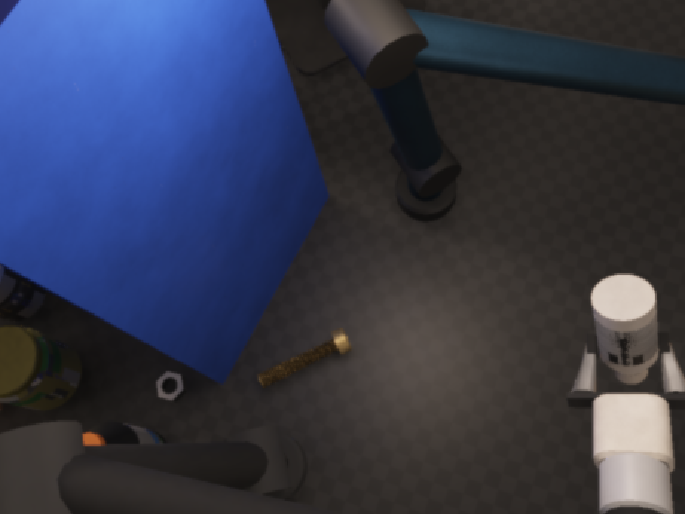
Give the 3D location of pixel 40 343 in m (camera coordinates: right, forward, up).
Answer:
(-0.357, 0.867, -0.103)

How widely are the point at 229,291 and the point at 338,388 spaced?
0.656ft

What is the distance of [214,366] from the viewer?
34.15 inches

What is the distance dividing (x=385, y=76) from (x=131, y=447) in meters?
0.368

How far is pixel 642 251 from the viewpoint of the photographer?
0.916m

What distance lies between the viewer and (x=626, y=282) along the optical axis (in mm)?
621

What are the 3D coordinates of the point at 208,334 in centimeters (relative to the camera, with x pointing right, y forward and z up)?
(-14.8, 80.7, -8.6)

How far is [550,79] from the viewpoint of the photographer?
63.8 centimetres

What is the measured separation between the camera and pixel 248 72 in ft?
2.057

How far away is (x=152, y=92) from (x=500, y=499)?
0.610 metres

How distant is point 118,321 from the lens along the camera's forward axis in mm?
610

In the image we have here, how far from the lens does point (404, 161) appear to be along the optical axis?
845 millimetres

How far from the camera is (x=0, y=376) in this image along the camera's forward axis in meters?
0.843

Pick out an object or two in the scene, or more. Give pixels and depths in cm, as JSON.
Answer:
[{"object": "bolt", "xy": [306, 358], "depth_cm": 90.0}, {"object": "nut", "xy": [164, 384], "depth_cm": 92.4}, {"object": "jar", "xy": [24, 367], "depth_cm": 84.3}]

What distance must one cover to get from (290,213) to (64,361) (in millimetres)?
335
